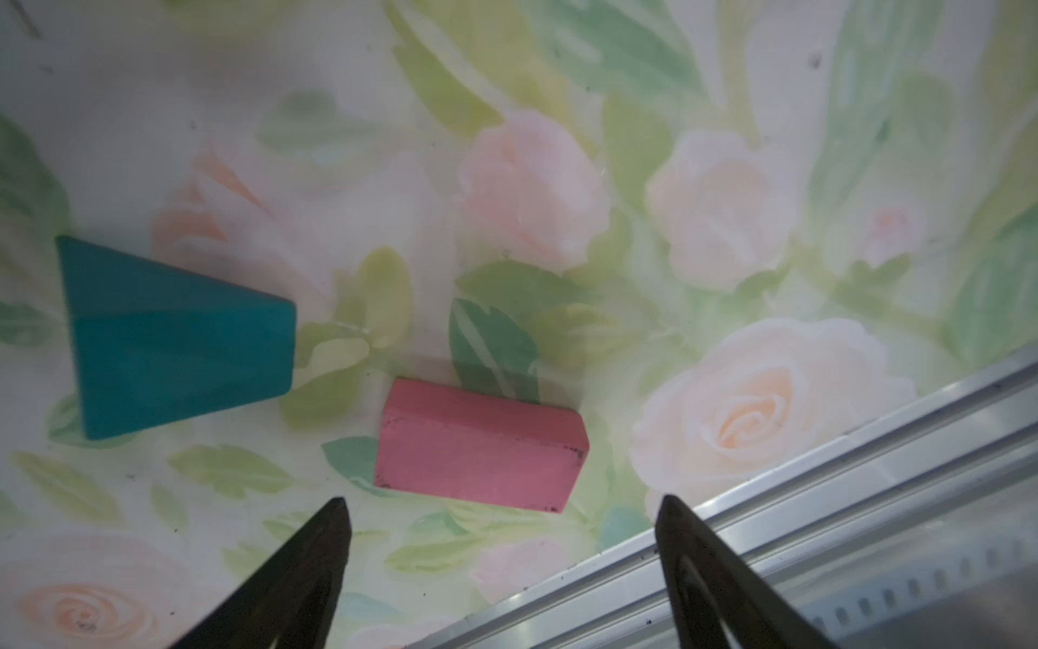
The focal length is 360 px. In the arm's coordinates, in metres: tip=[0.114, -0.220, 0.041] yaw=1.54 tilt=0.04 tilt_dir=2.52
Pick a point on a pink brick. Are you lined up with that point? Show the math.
Pink brick: at (477, 444)
Going straight down, the gripper lands at: (507, 474)
Offset right in the picture ≈ -0.008 m
Offset up in the picture ≈ 0.011 m
Picture right, in the arm's axes = (cos(yaw), sin(yaw)) = (cos(1.54), sin(1.54)) = (0.031, 1.000)
Picture up, in the arm's axes = (-sin(yaw), cos(yaw)) = (-1.000, 0.031)
Move = offset right · picture right + offset up · picture up = -0.008 · (0.031, 1.000) + 0.011 · (-1.000, 0.031) = (-0.011, -0.008) m
Target = tip + move = (0.114, -0.220) + (-0.011, -0.008) = (0.103, -0.228) m
Length of the move = √((-0.011)² + (-0.008)²) = 0.014 m
Lined up (within 0.02 m)? 0.014 < 0.02, so yes
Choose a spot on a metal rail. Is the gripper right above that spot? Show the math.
Metal rail: at (842, 449)
Going straight down, the gripper lands at: (507, 474)
Offset right in the picture ≈ 0.123 m
Offset up in the picture ≈ -0.012 m (measured in the arm's xy plane; from this camera angle, the point appears above the landing spot)
Picture right, in the arm's axes = (cos(yaw), sin(yaw)) = (cos(1.54), sin(1.54)) = (0.031, 1.000)
Picture up, in the arm's axes = (-sin(yaw), cos(yaw)) = (-1.000, 0.031)
Move = offset right · picture right + offset up · picture up = 0.123 · (0.031, 1.000) + (-0.012) · (-1.000, 0.031) = (0.016, 0.123) m
Target = tip + move = (0.114, -0.220) + (0.016, 0.123) = (0.130, -0.097) m
Length of the move = √(0.016² + 0.123²) = 0.124 m
Lined up (within 0.02 m)? 0.124 ≥ 0.02, so no
